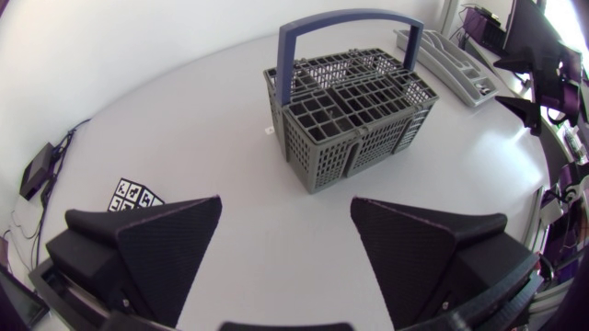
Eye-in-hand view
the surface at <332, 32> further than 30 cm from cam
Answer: yes
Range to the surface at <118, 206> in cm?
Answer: 22.1 cm
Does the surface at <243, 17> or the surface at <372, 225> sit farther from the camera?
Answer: the surface at <243, 17>
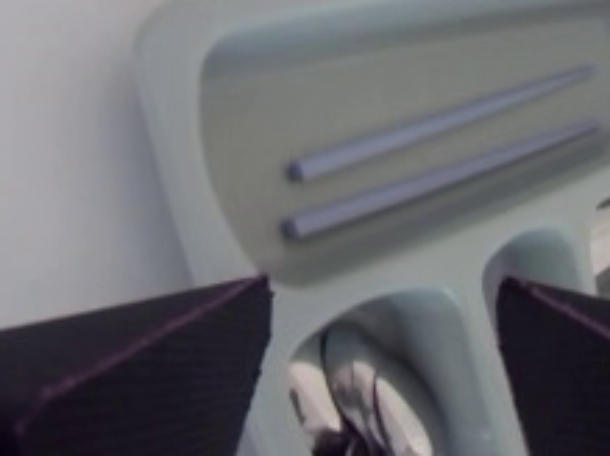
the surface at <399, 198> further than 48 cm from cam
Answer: no
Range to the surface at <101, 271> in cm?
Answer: 17.3 cm
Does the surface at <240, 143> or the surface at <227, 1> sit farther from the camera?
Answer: the surface at <240, 143>
